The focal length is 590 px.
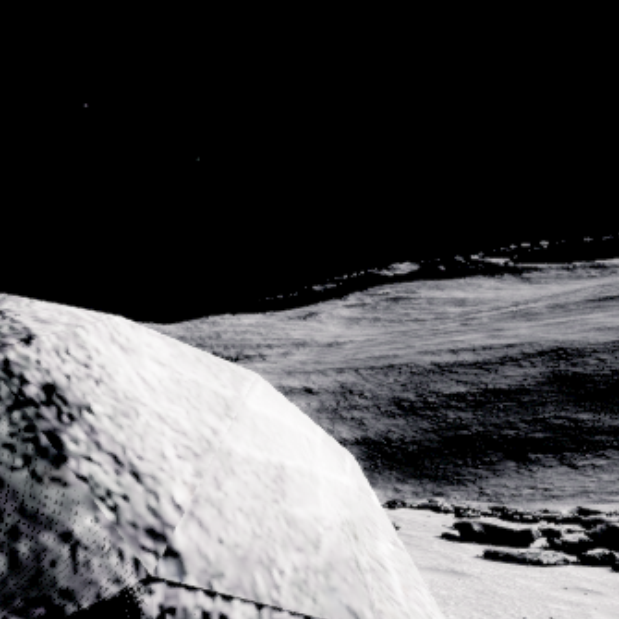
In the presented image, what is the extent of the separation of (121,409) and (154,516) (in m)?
0.49

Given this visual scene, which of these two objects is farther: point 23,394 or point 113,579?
point 23,394

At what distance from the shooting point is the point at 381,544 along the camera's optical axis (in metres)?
2.33

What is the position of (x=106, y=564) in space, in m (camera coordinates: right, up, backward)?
(-0.54, -0.68, -1.45)

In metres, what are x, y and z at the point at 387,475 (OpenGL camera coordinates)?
(8.72, -19.52, -68.47)

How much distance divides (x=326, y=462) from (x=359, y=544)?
1.43 ft

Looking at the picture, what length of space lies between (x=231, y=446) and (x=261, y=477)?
164mm

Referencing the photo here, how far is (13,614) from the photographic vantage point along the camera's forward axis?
1.28 meters

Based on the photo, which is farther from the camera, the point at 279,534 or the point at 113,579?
the point at 279,534

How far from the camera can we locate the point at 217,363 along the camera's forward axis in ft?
8.65

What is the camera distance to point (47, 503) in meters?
1.51

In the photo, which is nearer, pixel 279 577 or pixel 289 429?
pixel 279 577

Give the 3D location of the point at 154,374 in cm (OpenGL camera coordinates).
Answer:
(-63, -27, -231)

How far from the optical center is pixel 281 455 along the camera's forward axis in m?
2.29

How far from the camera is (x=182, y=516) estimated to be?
1.71 meters

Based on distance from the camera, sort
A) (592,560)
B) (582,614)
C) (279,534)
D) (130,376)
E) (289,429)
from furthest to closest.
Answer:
(592,560), (582,614), (289,429), (130,376), (279,534)

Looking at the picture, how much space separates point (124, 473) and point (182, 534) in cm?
27

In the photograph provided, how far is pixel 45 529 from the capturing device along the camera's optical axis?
1.46 metres

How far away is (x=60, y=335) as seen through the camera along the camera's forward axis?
7.11 ft

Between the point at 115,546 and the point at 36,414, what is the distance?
0.51 metres

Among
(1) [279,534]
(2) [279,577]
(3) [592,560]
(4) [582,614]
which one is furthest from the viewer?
(3) [592,560]

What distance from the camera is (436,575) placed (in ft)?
22.0

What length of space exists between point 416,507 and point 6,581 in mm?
22936
